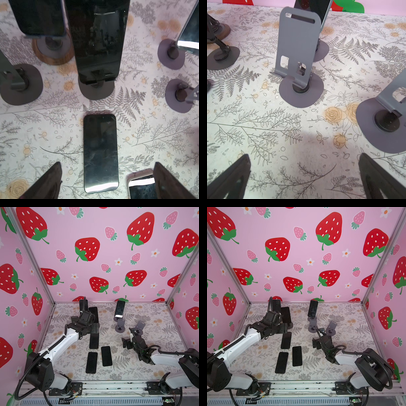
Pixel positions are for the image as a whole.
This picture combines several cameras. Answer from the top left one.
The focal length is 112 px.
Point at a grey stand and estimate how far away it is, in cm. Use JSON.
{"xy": [178, 62], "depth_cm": 30.8}
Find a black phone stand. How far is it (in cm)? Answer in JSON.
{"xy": [97, 92], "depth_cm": 25.9}
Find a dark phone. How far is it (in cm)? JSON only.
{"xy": [100, 155], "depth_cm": 23.4}
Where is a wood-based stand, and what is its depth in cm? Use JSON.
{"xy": [54, 54], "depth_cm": 24.5}
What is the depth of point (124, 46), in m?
0.288
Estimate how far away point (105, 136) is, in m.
0.240
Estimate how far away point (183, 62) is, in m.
0.311
